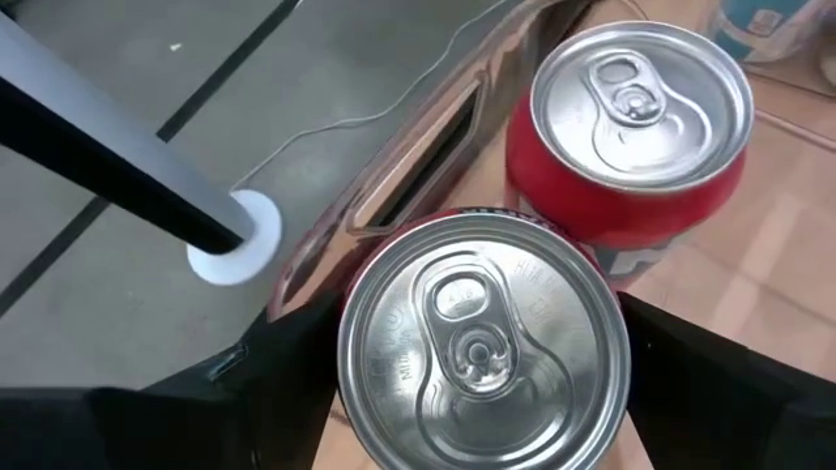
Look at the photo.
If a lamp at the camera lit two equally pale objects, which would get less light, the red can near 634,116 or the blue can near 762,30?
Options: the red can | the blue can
the blue can
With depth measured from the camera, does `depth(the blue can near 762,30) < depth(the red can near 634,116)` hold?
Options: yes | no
no
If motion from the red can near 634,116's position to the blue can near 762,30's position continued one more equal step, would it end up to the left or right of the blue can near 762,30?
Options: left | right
right
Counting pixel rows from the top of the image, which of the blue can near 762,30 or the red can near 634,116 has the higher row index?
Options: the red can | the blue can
the red can
